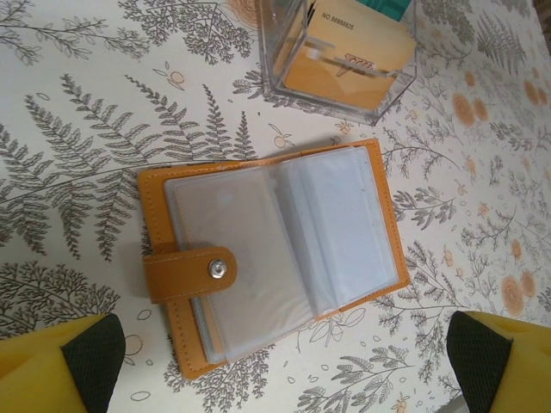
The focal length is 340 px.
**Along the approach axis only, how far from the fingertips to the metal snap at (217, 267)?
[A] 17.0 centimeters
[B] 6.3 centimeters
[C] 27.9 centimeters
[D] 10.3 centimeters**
[B] 6.3 centimeters

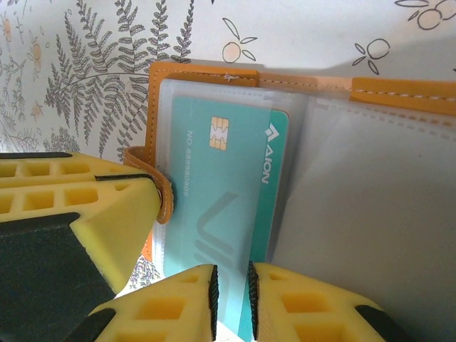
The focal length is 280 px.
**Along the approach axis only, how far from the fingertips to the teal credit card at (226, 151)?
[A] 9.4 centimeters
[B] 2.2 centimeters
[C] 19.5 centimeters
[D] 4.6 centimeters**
[B] 2.2 centimeters

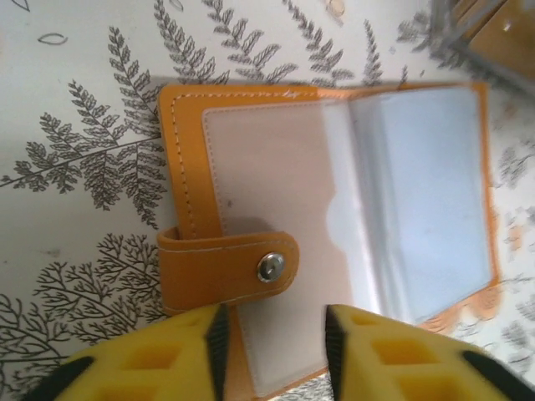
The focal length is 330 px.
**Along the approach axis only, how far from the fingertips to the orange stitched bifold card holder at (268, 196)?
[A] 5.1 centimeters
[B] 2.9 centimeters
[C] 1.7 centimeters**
[B] 2.9 centimeters

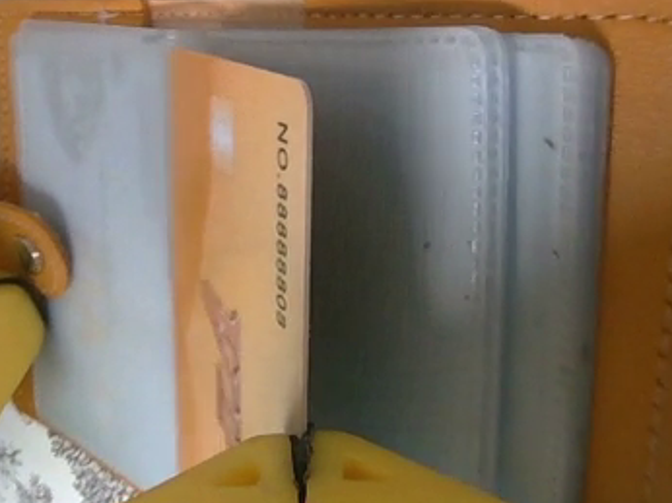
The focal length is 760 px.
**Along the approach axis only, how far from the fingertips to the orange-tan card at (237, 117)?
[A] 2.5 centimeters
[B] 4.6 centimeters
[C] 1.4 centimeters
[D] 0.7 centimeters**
[A] 2.5 centimeters

